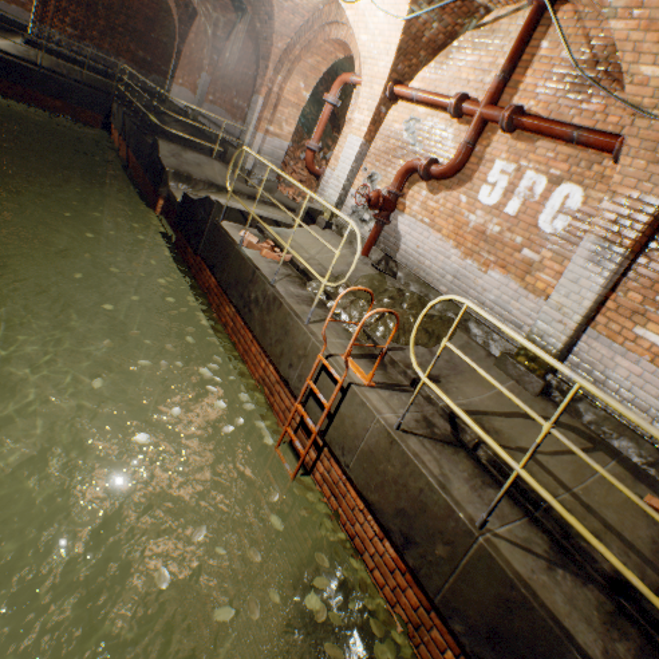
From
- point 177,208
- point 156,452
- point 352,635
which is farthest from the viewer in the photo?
point 177,208

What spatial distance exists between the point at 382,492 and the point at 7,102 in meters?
18.1

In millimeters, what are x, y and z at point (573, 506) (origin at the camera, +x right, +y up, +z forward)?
(2087, -1492, 3705)

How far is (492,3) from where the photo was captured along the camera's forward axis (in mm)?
5721

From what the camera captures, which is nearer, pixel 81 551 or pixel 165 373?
pixel 81 551

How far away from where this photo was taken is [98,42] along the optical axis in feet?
53.5

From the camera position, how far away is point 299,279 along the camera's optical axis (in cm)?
638

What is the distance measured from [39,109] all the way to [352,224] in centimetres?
1598

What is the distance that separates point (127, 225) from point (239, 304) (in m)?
7.71

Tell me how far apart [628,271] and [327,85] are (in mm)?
15250

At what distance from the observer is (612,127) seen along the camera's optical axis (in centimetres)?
458

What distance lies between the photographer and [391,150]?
732 cm

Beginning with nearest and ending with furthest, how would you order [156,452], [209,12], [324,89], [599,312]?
[599,312], [156,452], [209,12], [324,89]

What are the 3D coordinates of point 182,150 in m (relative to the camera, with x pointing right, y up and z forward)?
(-3.71, 4.58, 10.69)

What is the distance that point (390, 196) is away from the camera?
701 cm

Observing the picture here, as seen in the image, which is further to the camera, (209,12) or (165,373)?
(209,12)

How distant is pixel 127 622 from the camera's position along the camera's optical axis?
6253mm

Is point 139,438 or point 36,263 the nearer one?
point 139,438

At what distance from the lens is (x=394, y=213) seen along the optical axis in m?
7.16

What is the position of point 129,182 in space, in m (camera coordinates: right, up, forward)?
(-5.37, 3.99, 11.46)

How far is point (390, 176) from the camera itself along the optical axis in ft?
24.0

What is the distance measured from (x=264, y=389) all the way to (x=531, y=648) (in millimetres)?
3707

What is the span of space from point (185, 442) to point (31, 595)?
103 inches
